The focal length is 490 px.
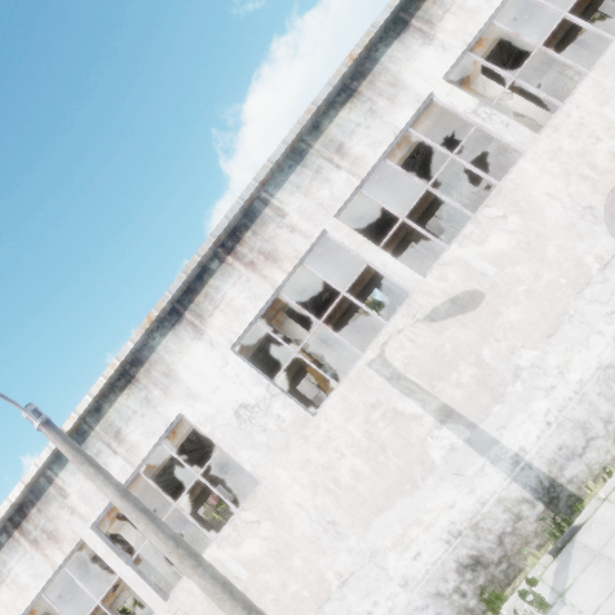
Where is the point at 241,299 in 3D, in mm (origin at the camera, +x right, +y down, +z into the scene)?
(-1705, -146, 12220)

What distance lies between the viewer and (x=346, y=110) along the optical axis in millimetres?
13092

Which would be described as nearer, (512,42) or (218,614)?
(218,614)

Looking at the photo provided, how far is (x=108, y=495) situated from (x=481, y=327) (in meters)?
8.70

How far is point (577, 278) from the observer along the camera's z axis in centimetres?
1188

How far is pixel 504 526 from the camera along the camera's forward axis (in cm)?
1081

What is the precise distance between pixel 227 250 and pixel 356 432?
547 centimetres

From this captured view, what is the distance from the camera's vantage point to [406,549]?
10.8 meters

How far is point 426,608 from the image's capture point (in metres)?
10.5

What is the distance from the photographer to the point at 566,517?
10.4 m

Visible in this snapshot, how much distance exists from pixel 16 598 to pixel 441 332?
1242 cm

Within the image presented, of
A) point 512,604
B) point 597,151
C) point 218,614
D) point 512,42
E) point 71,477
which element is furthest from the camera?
point 512,42

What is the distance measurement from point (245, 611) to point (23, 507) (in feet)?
26.7

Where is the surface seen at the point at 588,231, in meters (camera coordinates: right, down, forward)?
(6.00, -1.54, 12.09)

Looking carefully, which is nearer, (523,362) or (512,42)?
(523,362)

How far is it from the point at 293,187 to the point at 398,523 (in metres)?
8.34

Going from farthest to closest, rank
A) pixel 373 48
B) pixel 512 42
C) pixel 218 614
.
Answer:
1. pixel 512 42
2. pixel 373 48
3. pixel 218 614

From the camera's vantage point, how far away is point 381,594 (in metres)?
10.6

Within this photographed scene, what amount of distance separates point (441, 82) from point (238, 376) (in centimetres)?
854

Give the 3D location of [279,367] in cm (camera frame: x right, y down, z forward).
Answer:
(-185, 379, 3013)

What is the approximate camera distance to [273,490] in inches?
440

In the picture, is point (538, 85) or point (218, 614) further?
point (538, 85)

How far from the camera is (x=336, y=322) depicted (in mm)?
30532
